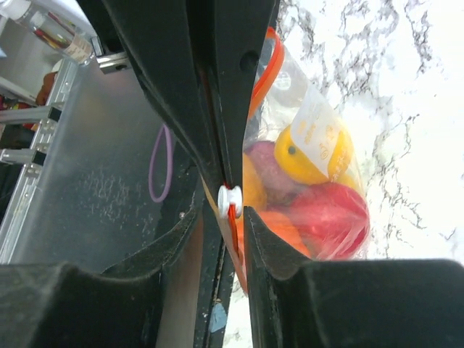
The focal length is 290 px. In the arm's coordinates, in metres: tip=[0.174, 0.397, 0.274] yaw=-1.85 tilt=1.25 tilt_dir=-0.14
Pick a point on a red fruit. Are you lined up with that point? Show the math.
Red fruit: pixel (329, 213)
Spot straight below the gripper: (305, 253)
Offset right in the image ≈ 0.045 m
Offset up in the image ≈ 0.020 m
Image right, in the arm's axes = (cos(yaw), sin(yaw)) = (cos(-1.85), sin(-1.85)) = (-0.276, -0.961)
Image up, in the arm's axes = (-sin(yaw), cos(yaw)) = (0.961, -0.276)
Move = offset right × image right + offset up × image up = 0.045 × (-0.276, -0.961) + 0.020 × (0.961, -0.276) = (0.007, -0.049) m
Goal = tip + move = (0.174, 0.397) + (0.007, -0.049) = (0.181, 0.348) m
Length of the move = √(0.007² + (-0.049)²) = 0.049 m
Lined up (within 0.02 m)? 0.049 ≥ 0.02, so no
